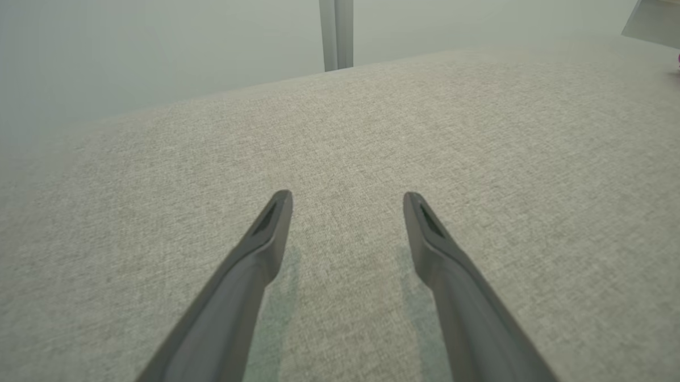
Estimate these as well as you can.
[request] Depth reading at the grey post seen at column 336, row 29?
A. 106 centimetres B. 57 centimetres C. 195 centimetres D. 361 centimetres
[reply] B.
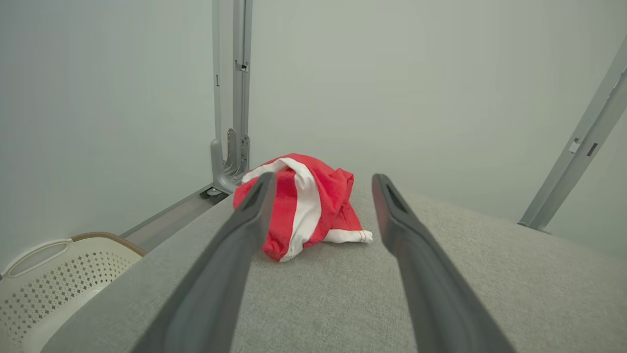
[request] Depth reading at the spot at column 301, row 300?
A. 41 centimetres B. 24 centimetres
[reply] B.
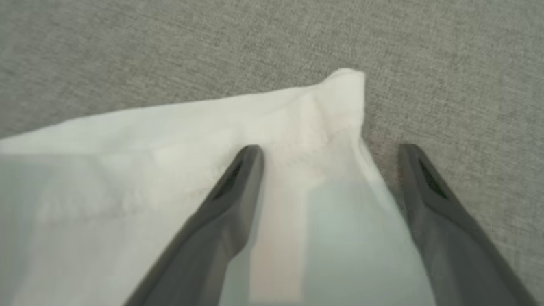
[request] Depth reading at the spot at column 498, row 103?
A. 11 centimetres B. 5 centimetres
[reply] A.
